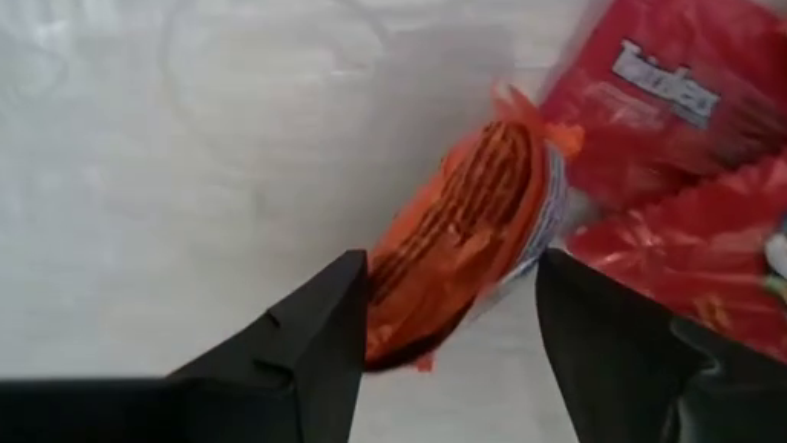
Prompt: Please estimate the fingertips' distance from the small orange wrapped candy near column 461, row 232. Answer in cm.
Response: 1.5 centimetres

